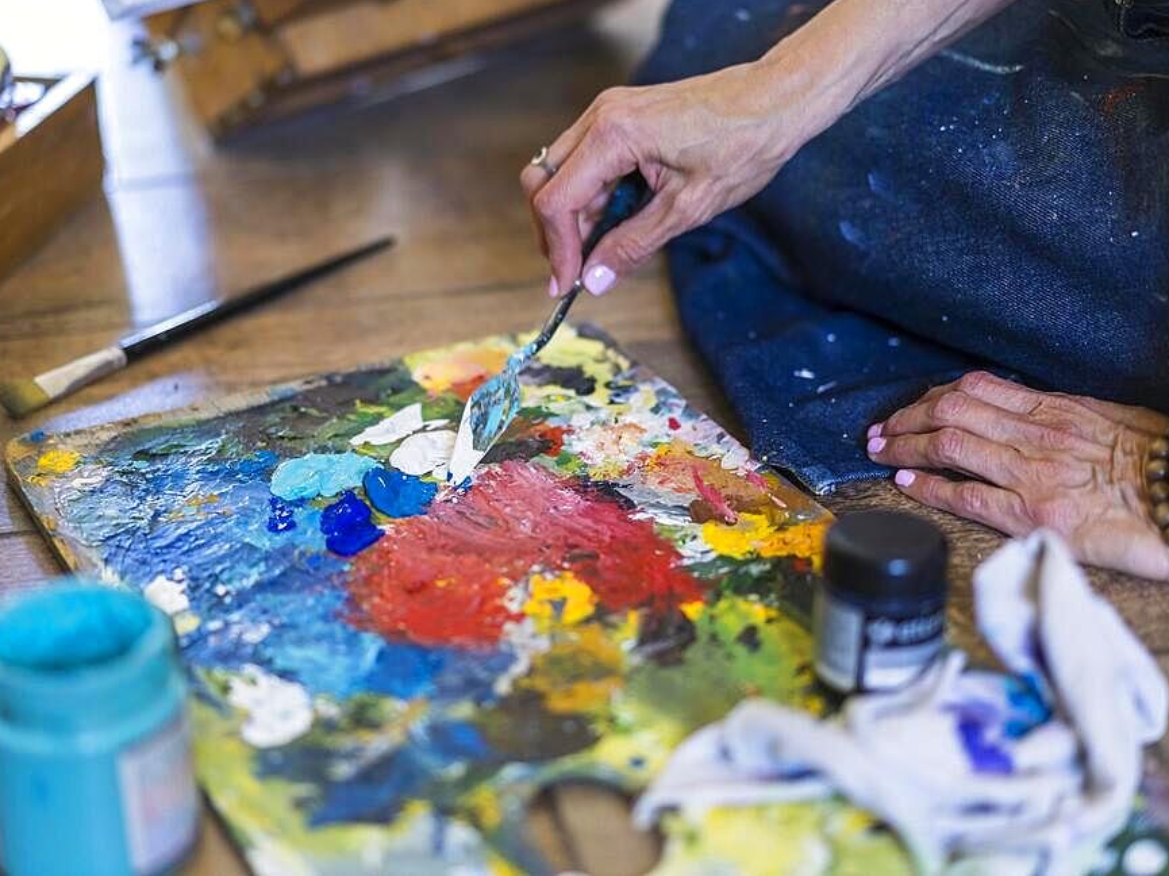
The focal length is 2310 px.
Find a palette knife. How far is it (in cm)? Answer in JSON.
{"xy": [504, 385], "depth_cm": 114.4}
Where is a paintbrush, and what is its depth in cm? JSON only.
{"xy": [161, 337], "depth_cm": 125.5}
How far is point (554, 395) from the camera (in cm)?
117.1
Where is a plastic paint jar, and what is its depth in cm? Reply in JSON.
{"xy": [879, 600], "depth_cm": 89.8}
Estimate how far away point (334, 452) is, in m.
1.11
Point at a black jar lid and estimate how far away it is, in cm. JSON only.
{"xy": [885, 557], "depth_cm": 89.2}
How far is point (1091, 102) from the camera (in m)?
1.16
